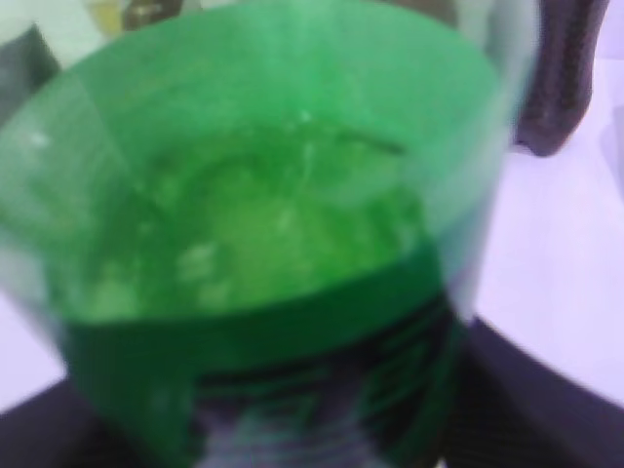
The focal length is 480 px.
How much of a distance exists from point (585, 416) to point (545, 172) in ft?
0.61

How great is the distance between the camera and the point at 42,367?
183 mm

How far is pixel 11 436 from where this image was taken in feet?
0.20

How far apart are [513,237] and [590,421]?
14.7 centimetres

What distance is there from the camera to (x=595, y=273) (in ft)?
0.60

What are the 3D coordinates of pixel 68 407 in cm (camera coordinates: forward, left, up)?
(6.9, 3.5, -2.7)

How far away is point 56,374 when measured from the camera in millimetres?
180

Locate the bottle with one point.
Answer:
[262,225]

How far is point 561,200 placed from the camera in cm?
21.5

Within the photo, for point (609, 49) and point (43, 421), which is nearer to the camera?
point (43, 421)

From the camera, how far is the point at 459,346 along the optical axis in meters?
0.09

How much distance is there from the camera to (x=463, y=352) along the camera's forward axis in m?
0.08

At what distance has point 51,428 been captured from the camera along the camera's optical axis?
0.207 feet

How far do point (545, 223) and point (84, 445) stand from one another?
0.20 metres

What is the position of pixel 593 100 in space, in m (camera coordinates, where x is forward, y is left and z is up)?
(0.267, -0.155, 0.064)

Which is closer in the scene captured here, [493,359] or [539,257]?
[493,359]

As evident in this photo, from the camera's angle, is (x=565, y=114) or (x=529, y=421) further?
(x=565, y=114)
